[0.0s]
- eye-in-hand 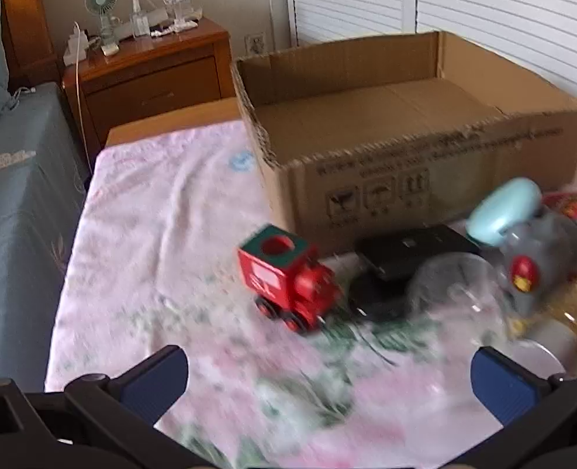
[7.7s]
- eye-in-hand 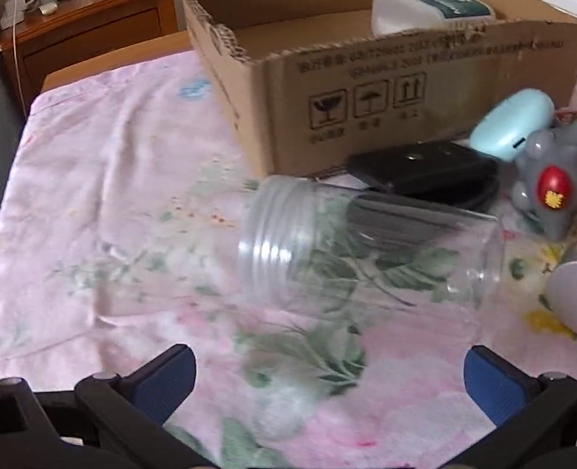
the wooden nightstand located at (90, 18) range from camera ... 91 centimetres
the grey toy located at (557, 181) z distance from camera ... 17 centimetres
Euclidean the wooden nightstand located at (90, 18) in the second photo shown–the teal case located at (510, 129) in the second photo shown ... 105 centimetres
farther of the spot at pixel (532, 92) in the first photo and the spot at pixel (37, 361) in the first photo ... The spot at pixel (37, 361) in the first photo
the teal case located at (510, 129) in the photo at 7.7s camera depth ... 21 centimetres
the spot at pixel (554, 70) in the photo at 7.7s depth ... 25 centimetres
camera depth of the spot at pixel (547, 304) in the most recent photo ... 17 centimetres
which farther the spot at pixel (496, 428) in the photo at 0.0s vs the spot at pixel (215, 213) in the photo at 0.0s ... The spot at pixel (215, 213) in the photo at 0.0s
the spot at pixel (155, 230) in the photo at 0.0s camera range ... 34 centimetres
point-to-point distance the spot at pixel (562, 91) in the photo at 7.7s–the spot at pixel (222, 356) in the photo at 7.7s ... 29 centimetres
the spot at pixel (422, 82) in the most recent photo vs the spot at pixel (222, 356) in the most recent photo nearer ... The spot at pixel (222, 356) in the most recent photo
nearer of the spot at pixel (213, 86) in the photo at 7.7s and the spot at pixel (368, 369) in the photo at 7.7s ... The spot at pixel (368, 369) in the photo at 7.7s
